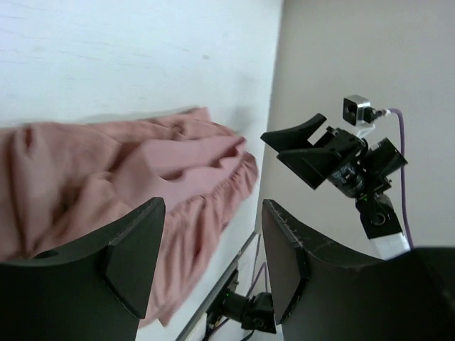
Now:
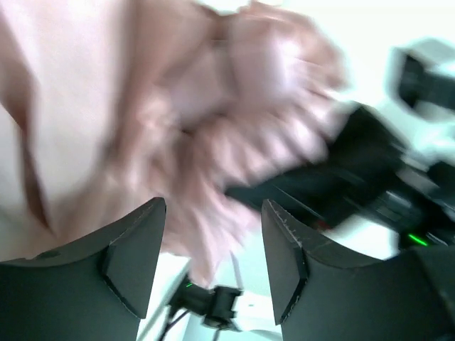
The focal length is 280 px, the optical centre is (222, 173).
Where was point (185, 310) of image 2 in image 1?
[226, 316]
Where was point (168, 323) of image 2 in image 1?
[209, 328]
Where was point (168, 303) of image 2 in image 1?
[207, 310]
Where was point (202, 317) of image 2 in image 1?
[241, 321]
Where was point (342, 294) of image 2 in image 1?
on the gripper
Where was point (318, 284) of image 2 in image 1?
on the gripper
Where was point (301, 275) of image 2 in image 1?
on the gripper
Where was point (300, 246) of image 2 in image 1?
on the gripper
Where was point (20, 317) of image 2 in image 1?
on the gripper
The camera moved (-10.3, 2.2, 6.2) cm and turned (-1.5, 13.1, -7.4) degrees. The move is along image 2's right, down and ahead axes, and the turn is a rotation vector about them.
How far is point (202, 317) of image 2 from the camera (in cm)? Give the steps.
In image 1: (241, 321)
Lens distortion: small
With the camera's turn undone = (241, 321) rotated by (1.5, -13.1, 7.4) degrees = (158, 311)
Shift in x = 158 - 202 = -44 px
Pixels from centre = 158 - 222 = -64 px
Depth = (focal length × move right - pixels from centre × move ahead) / shift = (280 × (-10.3) - (-64) × 6.2) / (-44) = (-2884 - (-396.8)) / (-44) = -2487.2 / (-44) = 56.5 cm
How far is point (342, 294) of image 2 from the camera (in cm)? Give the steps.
In image 1: it moves with the camera, so can't triangulate
Depth ≈ 5.1 cm
